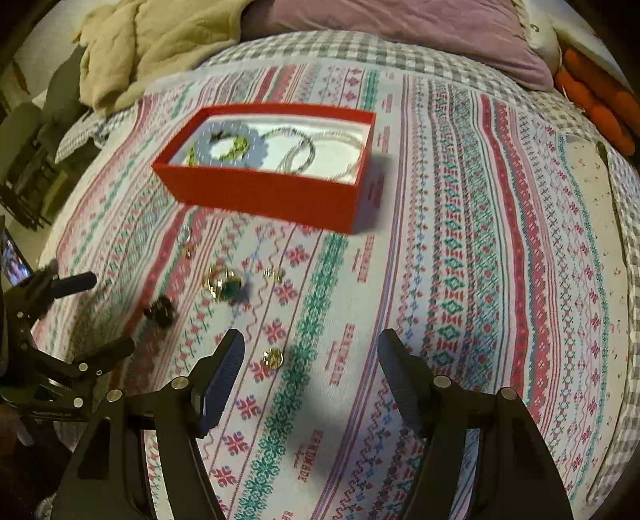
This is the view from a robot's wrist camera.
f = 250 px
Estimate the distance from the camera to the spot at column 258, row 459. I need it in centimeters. About 13.0 centimeters
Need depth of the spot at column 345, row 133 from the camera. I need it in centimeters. About 19.4 centimeters
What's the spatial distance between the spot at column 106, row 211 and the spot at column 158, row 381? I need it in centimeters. About 24.9 centimeters
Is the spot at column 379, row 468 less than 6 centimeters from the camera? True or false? False
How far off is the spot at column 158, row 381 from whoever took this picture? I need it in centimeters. About 15.4 centimeters
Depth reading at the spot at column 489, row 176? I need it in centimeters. About 20.4 centimeters
